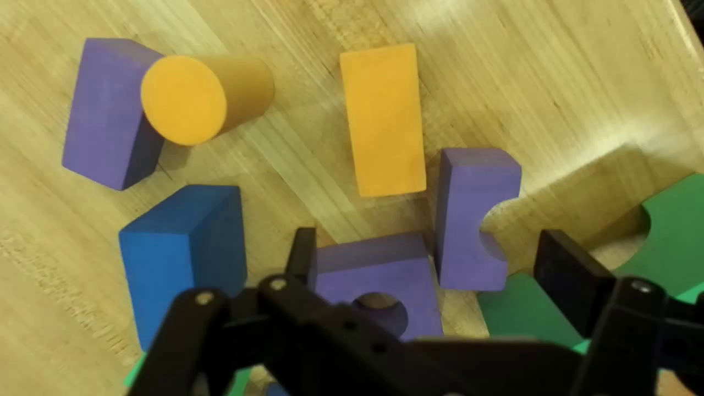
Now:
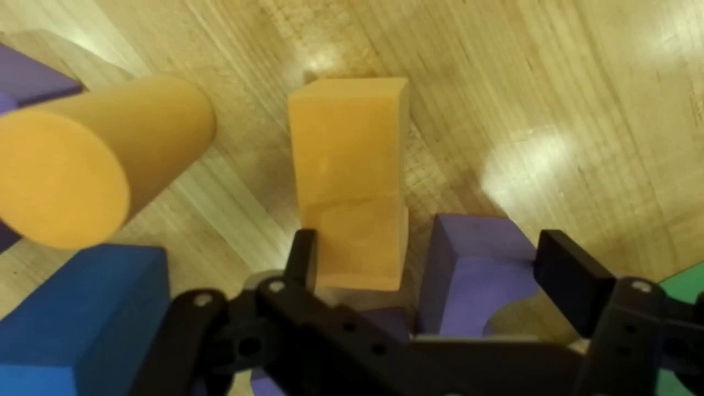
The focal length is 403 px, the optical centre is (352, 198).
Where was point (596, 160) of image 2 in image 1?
[568, 95]
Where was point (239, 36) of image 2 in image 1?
[288, 22]
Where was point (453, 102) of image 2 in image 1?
[446, 57]
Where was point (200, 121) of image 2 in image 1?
[264, 81]
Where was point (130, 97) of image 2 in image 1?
[222, 57]
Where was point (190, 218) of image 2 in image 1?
[257, 162]
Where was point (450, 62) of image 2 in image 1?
[441, 27]
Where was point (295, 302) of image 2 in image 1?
on the gripper
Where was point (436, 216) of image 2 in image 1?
[442, 150]
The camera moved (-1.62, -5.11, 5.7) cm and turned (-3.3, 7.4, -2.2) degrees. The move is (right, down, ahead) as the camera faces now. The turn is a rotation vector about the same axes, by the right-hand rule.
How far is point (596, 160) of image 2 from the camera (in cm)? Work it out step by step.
In image 1: (568, 95)
Lens distortion: small
Without the rotation = (568, 95) rotated by (3.3, -7.4, 2.2) degrees = (512, 84)
Shift in x = 512 - 596 = -84 px
Pixels from centre = 512 - 352 = 160 px
Depth = (focal length * move right - pixels from centre * move ahead) / shift = (403 * (-1.62) - 160 * 5.7) / (-84) = (-652.86 - 912) / (-84) = -1564.86 / (-84) = 18.6 cm
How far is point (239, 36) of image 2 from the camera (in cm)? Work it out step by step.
In image 1: (288, 22)
Lens distortion: small
Without the rotation = (288, 22) rotated by (3.3, -7.4, 2.2) degrees = (238, -16)
Shift in y = -16 - 36 = -52 px
Pixels from centre = -16 - 198 = -214 px
Depth = (focal length * move down - pixels from centre * move ahead) / shift = (403 * (-5.11) - (-214) * 5.7) / (-52) = (-2059.33 - (-1219.8)) / (-52) = -839.53 / (-52) = 16.1 cm
